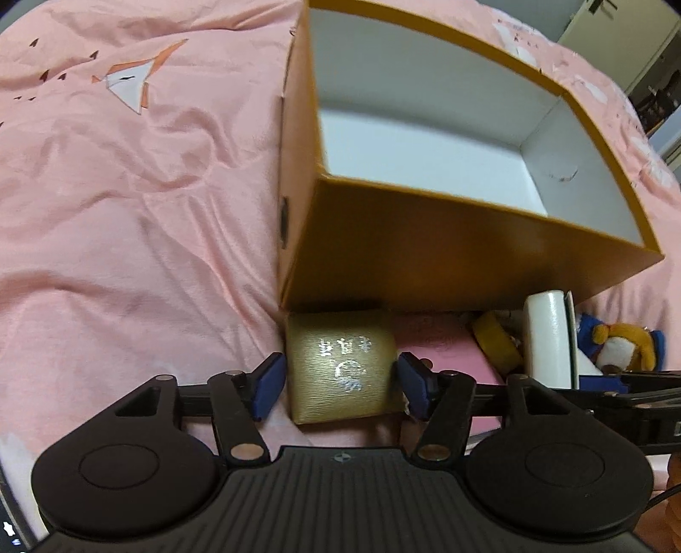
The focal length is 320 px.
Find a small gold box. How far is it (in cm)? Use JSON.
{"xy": [340, 366], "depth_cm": 14.3}
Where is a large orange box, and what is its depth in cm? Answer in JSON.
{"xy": [468, 238], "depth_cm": 11.5}
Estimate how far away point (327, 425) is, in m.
0.161
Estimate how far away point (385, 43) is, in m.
0.204
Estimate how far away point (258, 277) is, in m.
0.184
